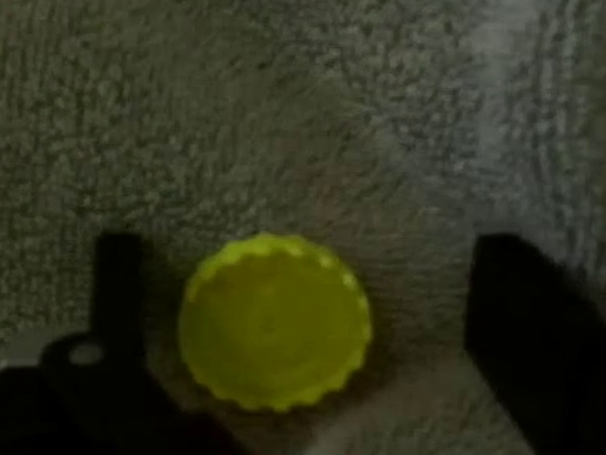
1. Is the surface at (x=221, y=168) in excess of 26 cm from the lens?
No.
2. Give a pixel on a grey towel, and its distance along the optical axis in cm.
(x=94, y=120), 15.7 cm
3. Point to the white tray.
No white tray visible.
